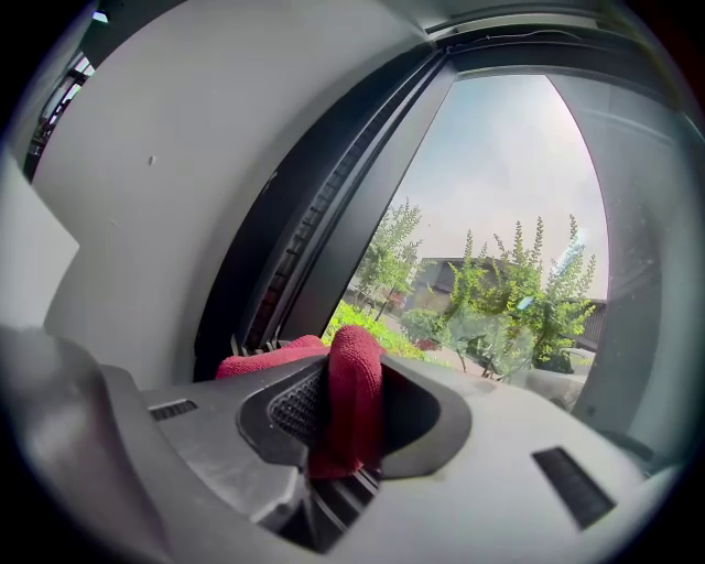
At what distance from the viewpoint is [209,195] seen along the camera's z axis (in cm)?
11.0

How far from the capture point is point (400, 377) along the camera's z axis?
0.233 feet

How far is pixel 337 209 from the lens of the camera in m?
0.155

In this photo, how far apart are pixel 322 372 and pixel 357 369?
2.2 centimetres

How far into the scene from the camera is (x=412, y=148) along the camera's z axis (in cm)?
19.8

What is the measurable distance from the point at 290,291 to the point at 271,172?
0.120 m

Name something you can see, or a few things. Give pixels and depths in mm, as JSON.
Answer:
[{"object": "cloth", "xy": [356, 396], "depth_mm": 71}]

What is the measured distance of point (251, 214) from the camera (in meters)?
0.139

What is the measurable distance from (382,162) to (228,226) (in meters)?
0.178

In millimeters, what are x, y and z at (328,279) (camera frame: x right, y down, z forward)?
(-28, 3, 173)

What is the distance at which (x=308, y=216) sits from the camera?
0.140 m

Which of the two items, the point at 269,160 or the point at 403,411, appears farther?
the point at 269,160

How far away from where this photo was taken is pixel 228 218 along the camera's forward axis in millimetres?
128

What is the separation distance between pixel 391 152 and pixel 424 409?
24.1 cm

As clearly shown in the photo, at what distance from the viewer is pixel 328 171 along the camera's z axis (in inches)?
5.43

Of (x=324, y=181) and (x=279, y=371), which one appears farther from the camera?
(x=324, y=181)

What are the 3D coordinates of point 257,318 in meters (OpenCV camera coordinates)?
(-0.088, 0.038, 0.133)
